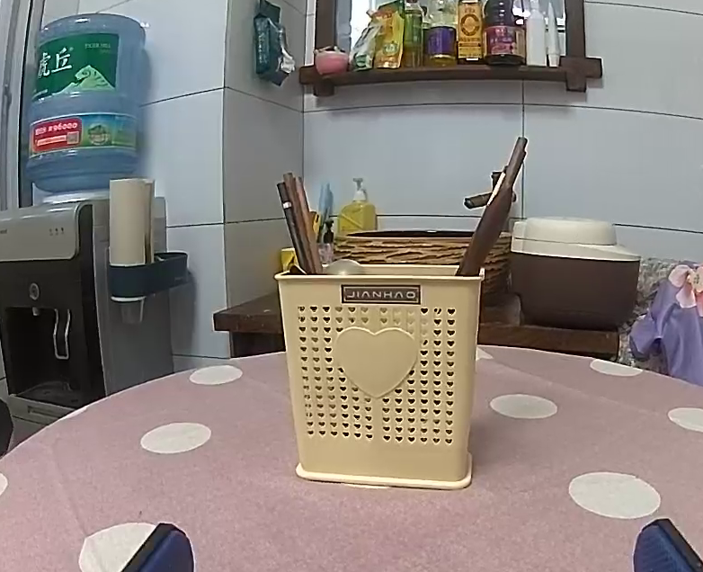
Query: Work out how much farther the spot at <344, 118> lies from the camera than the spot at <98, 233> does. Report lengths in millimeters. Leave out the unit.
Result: 470
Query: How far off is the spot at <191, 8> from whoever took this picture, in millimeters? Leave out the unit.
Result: 1136
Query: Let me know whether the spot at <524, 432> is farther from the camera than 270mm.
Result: yes
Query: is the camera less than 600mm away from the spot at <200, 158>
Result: no
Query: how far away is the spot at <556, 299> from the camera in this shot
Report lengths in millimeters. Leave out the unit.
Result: 891
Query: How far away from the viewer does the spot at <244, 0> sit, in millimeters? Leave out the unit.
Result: 1161
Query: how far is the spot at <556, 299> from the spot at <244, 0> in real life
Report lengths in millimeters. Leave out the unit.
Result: 958
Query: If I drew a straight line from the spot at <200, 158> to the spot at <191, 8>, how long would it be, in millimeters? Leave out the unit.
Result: 371
